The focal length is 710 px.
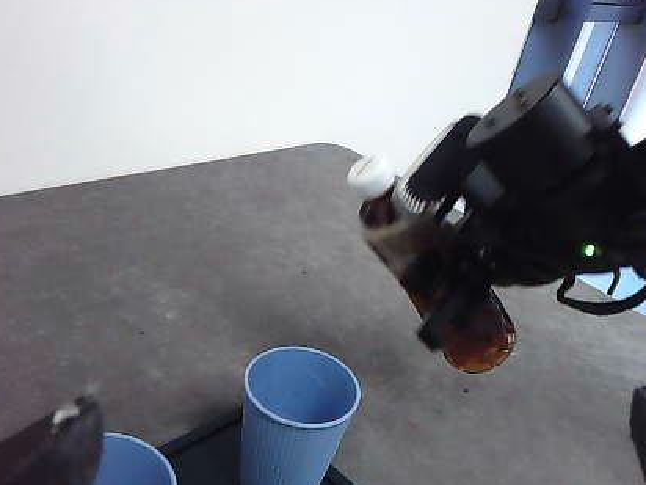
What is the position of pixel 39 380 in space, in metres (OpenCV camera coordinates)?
(-0.238, 0.117, 0.621)

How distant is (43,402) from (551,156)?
0.449 m

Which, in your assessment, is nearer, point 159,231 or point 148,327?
point 148,327

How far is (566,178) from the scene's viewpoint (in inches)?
15.68

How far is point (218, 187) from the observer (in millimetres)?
1018

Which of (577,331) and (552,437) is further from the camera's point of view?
(577,331)

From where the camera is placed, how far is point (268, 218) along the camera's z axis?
970 millimetres

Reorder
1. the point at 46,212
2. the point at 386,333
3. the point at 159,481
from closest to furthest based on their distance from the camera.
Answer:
the point at 159,481 < the point at 386,333 < the point at 46,212

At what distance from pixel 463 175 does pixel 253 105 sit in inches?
27.17

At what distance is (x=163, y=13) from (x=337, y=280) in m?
0.394

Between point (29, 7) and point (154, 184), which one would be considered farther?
point (154, 184)

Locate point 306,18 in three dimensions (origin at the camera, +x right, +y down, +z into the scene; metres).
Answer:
(-0.024, -0.340, 1.082)

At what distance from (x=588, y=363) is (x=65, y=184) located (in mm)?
681

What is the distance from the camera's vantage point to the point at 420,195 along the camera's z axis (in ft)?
1.551

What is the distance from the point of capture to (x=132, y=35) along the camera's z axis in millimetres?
882

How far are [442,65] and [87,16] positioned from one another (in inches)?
31.42

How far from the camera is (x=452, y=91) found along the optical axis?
1.510 metres

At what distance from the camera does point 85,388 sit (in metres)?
0.623

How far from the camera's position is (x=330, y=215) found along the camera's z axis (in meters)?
1.025

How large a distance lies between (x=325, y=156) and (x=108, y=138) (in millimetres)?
399

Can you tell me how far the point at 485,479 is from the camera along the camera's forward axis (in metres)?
0.632

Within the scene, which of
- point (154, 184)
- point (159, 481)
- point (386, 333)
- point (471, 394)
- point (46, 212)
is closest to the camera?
point (159, 481)

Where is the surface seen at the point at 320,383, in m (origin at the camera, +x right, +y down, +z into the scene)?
(-0.002, 0.109, 0.549)
